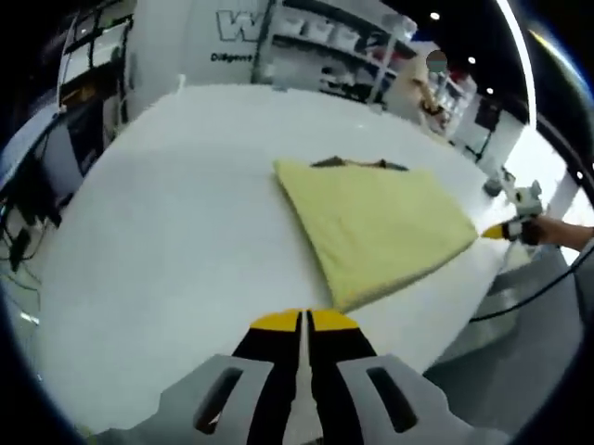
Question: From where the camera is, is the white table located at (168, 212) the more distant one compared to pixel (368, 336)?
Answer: Yes

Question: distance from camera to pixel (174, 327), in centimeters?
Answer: ~10.9cm

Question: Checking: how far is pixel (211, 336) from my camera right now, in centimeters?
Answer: ~11.4cm

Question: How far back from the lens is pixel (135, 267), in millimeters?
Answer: ~128mm

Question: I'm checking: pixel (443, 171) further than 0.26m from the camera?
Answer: Yes

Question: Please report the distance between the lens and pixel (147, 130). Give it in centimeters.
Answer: ~30.4cm

